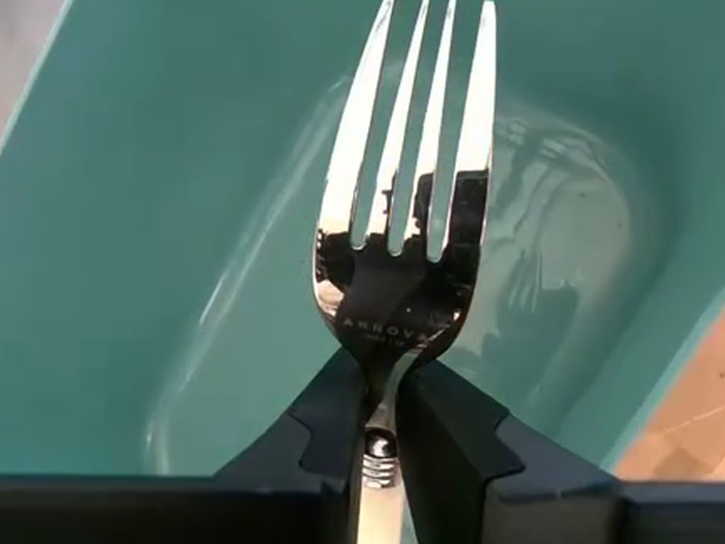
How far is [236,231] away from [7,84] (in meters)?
1.82

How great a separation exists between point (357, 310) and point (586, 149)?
0.511 feet

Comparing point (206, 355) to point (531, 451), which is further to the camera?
point (206, 355)

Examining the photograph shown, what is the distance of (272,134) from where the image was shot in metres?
0.23

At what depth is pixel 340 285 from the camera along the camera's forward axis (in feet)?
0.31

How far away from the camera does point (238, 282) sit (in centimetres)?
26.0

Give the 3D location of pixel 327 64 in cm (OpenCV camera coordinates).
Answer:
(-1.5, -8.7, 22.6)

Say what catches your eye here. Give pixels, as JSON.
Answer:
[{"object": "silver fork", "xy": [407, 183]}]

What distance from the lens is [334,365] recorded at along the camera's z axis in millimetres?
93

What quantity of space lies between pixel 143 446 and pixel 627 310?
226 mm

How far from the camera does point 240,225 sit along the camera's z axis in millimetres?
252

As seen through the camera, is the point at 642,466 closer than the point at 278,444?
No

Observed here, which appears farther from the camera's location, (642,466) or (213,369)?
(213,369)

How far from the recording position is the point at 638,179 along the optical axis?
0.666ft

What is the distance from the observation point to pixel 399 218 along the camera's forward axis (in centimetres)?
9.7

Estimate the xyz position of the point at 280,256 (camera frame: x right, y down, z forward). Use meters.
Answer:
(-0.039, -0.007, 0.254)

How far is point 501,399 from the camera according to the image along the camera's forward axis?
0.708ft

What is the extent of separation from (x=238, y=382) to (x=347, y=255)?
0.18 m
